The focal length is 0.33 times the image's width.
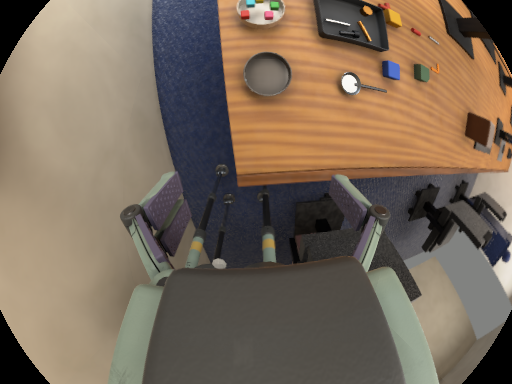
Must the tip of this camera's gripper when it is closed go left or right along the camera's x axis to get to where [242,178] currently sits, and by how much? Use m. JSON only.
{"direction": "left", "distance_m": 0.034}

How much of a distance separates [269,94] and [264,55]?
89mm

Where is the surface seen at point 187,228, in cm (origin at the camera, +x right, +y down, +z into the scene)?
(-59.0, 31.4, 135.7)

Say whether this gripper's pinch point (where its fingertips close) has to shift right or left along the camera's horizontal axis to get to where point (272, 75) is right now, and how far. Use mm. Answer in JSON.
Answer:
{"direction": "right", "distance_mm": 33}

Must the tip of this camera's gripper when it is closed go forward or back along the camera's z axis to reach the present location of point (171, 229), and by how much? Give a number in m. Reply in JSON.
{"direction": "back", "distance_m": 0.027}

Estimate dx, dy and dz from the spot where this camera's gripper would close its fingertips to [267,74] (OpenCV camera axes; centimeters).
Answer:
(2.3, -24.3, 16.1)

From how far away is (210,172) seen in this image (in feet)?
4.034

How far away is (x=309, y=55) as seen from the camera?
0.269 m

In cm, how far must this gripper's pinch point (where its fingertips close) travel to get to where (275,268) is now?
11.1

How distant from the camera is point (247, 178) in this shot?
16.35 inches

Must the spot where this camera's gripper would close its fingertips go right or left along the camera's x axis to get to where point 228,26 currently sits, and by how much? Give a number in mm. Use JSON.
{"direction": "left", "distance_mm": 59}

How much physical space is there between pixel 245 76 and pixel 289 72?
0.299 feet

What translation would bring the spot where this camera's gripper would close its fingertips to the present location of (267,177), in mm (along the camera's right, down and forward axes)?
(27, -34, 282)

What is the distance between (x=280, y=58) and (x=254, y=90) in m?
0.090

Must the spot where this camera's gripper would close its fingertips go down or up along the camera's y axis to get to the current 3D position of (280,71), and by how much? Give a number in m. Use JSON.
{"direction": "up", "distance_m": 0.250}

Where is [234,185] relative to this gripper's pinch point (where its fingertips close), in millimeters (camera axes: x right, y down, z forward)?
(-166, -48, 1157)

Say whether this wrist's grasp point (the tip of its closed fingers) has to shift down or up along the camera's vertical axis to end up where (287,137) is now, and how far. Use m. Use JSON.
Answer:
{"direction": "up", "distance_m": 0.123}

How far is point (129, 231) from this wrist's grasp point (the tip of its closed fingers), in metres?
0.096

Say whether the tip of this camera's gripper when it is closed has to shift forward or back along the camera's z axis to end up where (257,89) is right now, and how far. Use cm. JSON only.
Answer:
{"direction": "forward", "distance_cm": 17.9}

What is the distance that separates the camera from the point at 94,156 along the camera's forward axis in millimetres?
456
